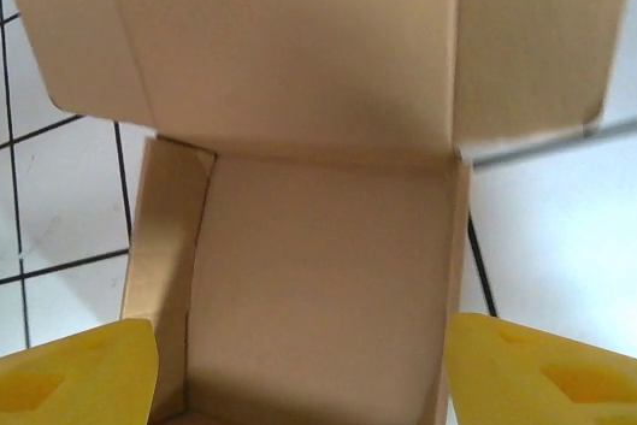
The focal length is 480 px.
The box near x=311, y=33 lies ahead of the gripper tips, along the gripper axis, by 4.6 inches.
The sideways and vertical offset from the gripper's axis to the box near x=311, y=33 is 0.2 inches right and 1.5 inches up.
